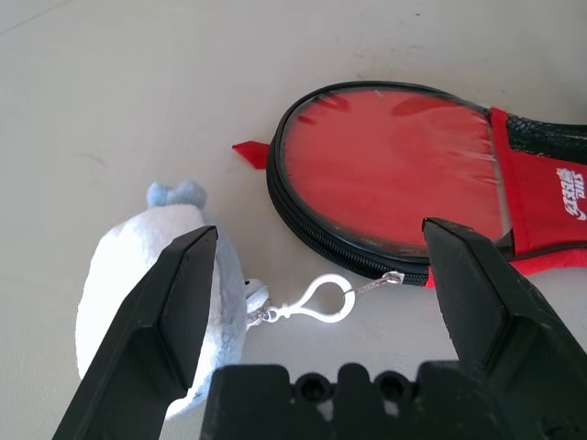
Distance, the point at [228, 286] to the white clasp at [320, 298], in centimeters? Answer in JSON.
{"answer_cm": 7.4}
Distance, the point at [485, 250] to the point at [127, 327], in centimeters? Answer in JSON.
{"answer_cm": 8.9}
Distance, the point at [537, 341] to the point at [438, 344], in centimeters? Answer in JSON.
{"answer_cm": 13.5}
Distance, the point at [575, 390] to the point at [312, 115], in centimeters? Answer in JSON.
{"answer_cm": 25.7}
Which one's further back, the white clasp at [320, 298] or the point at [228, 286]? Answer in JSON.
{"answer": "white clasp at [320, 298]"}
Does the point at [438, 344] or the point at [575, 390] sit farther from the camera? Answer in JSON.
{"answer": "point at [438, 344]"}
